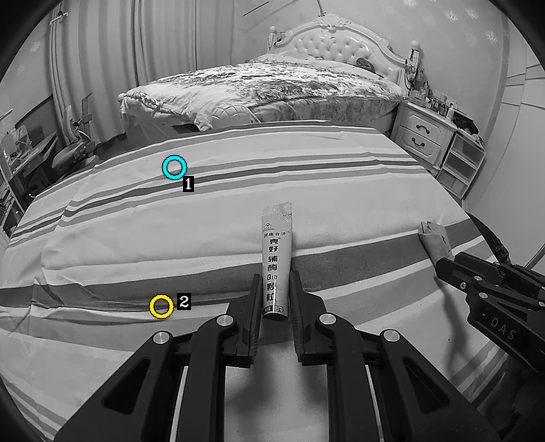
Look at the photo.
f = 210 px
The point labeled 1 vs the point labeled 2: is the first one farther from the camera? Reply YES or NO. YES
